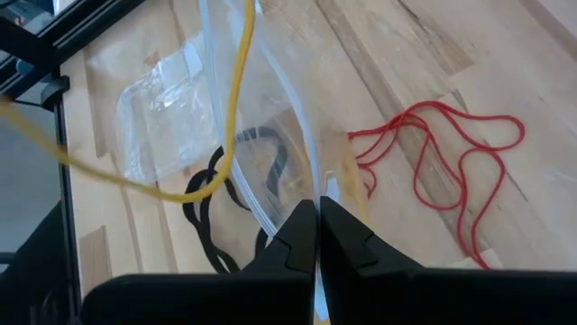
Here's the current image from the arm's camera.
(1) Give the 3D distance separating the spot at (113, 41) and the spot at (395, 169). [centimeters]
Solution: 44 cm
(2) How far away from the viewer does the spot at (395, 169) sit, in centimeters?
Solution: 25 cm
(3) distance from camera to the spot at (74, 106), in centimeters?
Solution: 43 cm
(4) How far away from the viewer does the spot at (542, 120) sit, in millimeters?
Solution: 217 mm
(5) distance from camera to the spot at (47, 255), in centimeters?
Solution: 37 cm
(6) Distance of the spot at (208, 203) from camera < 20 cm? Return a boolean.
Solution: false
